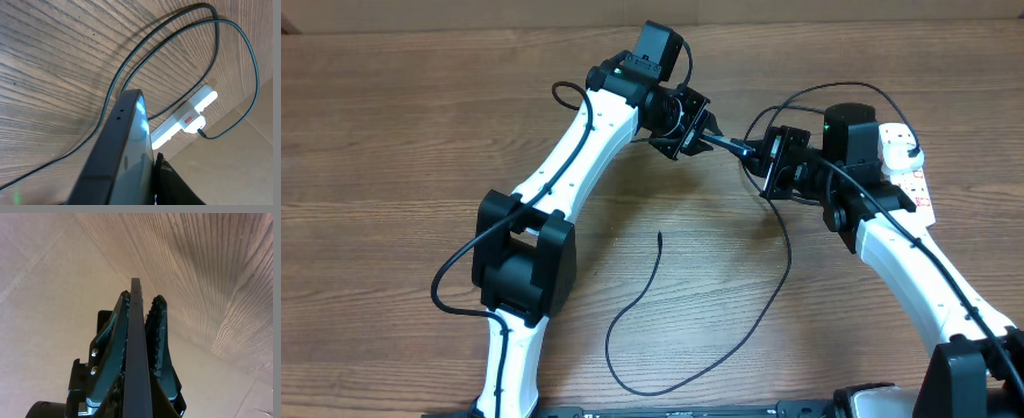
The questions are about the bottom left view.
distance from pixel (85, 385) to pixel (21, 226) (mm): 348
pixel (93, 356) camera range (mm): 165
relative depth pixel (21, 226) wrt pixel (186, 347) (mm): -605
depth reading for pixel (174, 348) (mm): 985
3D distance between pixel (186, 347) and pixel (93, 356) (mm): 862
